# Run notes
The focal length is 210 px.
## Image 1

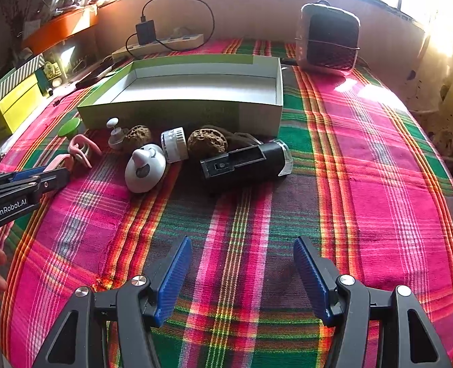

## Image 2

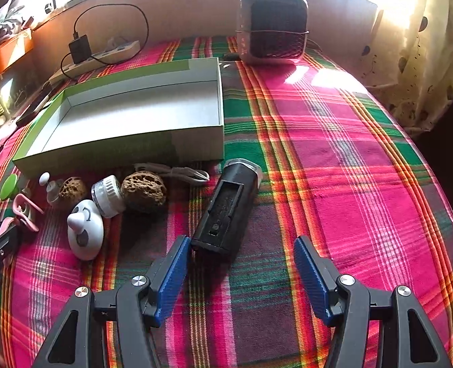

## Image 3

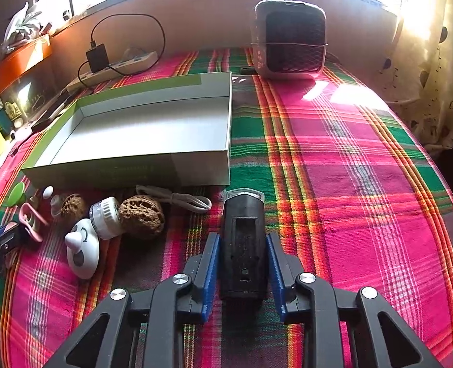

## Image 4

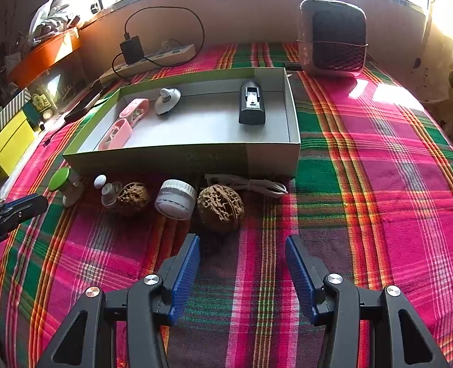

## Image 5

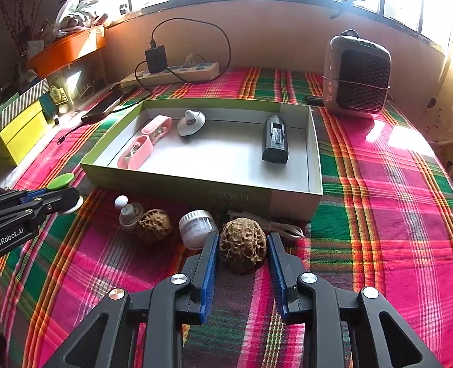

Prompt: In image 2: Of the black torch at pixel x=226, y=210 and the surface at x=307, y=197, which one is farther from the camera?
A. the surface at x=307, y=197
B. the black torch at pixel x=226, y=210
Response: A

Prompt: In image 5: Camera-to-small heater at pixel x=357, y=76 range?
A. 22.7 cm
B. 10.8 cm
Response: A

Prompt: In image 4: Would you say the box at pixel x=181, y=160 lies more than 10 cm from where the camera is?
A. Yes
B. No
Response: A

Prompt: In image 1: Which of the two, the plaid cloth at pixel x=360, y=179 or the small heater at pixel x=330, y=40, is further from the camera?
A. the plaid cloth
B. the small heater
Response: B

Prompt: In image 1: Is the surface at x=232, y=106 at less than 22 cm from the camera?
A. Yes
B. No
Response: A

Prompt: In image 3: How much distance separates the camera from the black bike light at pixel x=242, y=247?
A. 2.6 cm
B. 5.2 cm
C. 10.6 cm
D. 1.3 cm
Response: C

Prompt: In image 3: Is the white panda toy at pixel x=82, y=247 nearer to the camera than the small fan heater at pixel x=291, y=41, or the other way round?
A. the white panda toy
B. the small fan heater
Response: A

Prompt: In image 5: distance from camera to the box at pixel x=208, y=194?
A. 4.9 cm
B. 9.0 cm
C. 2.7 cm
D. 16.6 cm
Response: D

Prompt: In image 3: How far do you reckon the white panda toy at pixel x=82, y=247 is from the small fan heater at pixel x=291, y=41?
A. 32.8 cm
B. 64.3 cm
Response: A

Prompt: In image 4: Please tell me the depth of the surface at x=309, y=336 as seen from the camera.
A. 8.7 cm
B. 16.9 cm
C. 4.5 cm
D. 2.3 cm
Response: A

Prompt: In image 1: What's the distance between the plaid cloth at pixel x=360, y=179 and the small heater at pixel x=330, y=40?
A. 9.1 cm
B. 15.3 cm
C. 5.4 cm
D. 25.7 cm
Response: D

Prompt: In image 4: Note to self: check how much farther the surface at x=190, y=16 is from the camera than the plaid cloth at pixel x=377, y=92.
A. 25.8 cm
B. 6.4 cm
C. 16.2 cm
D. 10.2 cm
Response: C

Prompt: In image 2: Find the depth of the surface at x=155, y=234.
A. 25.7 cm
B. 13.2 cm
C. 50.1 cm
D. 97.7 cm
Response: B

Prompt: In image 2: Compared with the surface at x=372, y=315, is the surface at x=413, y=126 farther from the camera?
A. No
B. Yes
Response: B

